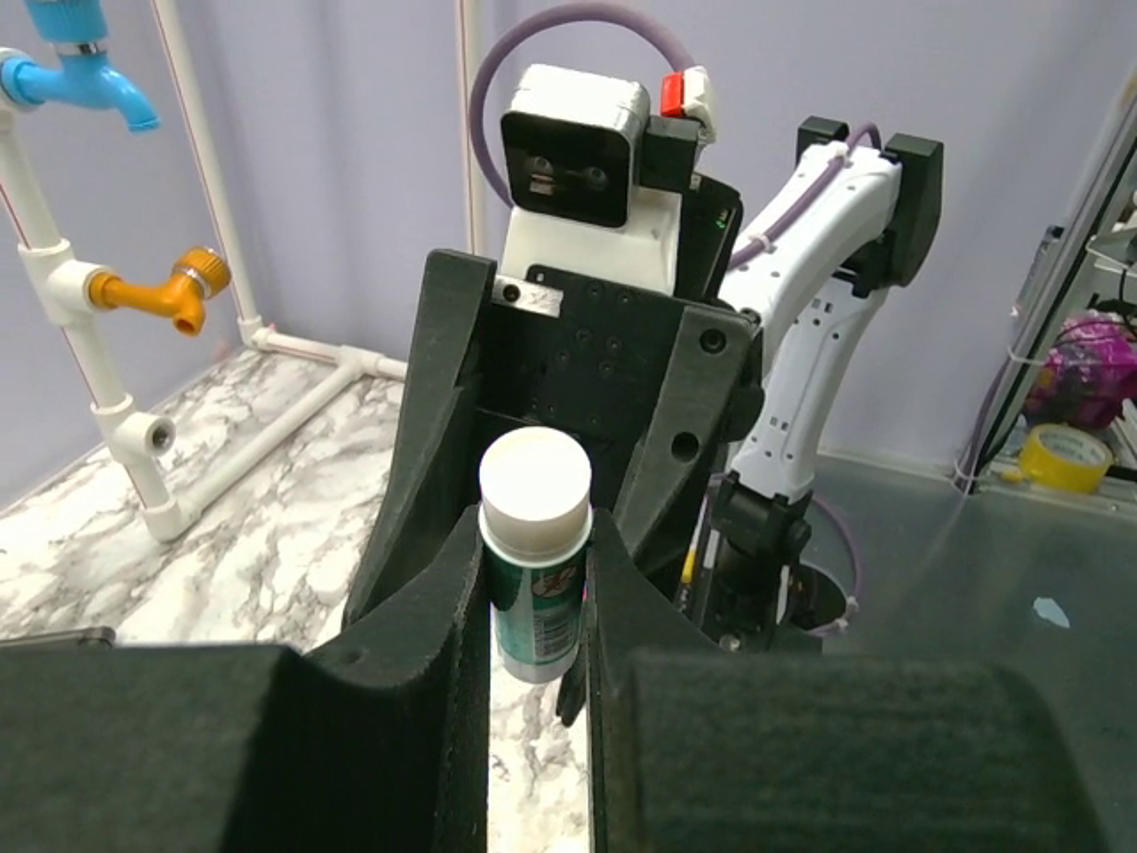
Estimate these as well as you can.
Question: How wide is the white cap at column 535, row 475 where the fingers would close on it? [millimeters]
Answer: 16 mm

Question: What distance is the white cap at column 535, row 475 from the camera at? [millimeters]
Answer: 109 mm

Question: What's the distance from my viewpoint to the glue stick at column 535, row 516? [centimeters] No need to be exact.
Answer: 10 cm

